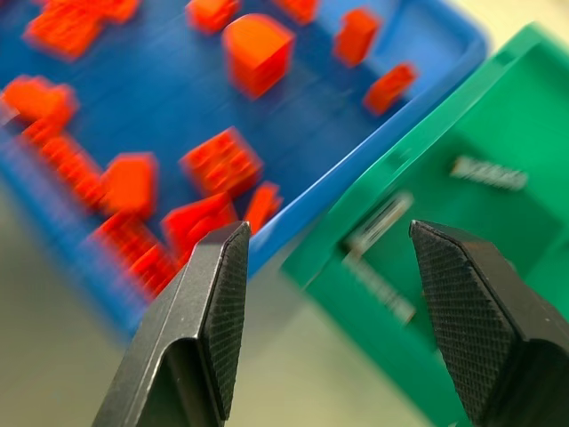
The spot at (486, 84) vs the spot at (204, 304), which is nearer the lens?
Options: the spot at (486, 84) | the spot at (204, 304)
the spot at (204, 304)
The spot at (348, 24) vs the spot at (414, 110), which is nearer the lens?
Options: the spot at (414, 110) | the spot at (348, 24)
the spot at (414, 110)
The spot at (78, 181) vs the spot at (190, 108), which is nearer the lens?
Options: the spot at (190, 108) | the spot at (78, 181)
the spot at (78, 181)
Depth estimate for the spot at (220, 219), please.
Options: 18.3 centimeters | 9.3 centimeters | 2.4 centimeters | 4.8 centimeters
18.3 centimeters
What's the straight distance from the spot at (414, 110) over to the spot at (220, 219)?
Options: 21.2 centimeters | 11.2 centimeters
11.2 centimeters
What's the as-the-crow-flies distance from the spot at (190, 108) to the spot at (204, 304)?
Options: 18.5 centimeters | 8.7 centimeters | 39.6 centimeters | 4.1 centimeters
18.5 centimeters
